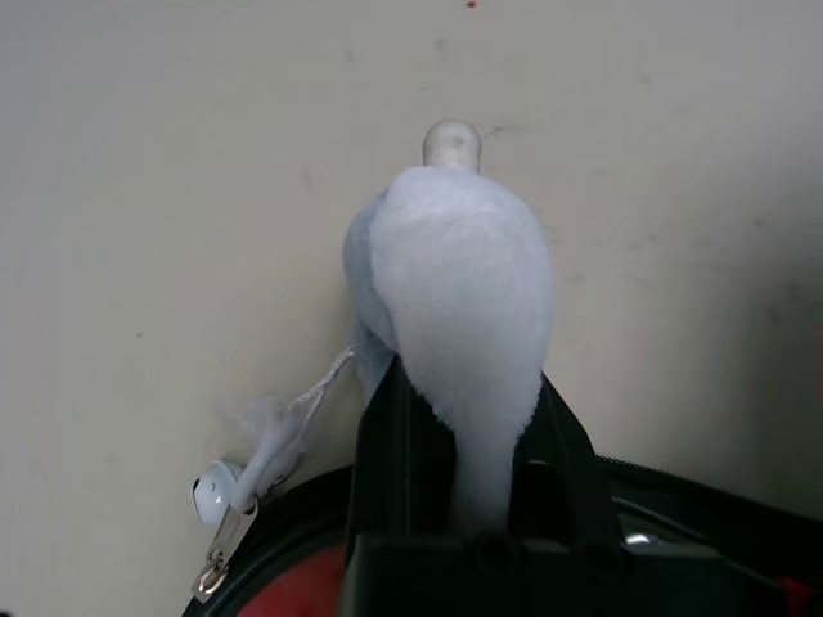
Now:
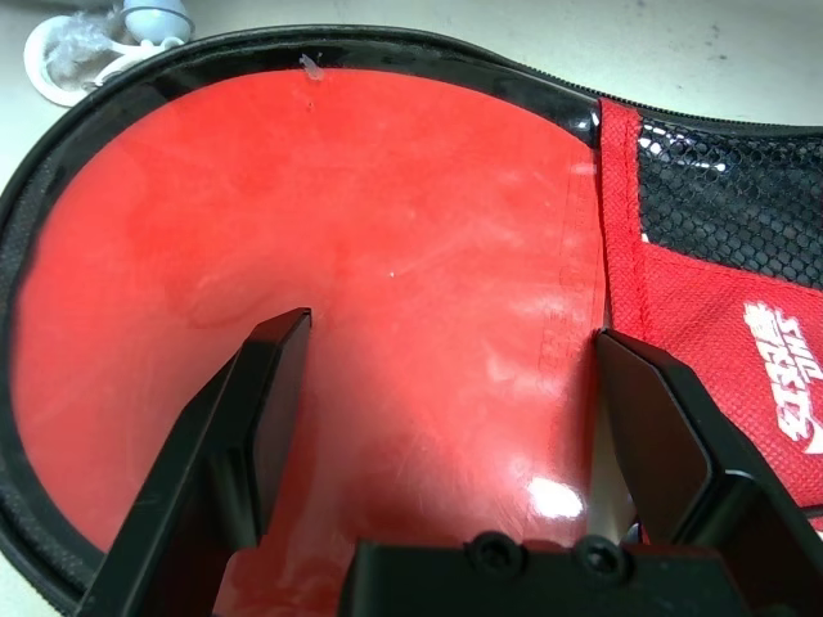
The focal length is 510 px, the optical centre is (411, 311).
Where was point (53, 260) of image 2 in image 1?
out of view
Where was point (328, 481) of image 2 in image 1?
out of view
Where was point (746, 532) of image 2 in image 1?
on the gripper
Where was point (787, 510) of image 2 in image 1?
on the gripper
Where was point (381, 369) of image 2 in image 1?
out of view
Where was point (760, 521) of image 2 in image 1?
on the gripper
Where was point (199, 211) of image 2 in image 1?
out of view
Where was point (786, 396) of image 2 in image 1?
out of view
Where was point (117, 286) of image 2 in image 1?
out of view
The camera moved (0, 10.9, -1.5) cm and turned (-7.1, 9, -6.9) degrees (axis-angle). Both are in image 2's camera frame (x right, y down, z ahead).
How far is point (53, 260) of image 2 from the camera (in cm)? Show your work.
Match in image 1: out of view, so can't triangulate
Depth ≈ 13.7 cm
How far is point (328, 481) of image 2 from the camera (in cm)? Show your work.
Match in image 1: out of view, so can't triangulate
Depth ≈ 12.2 cm
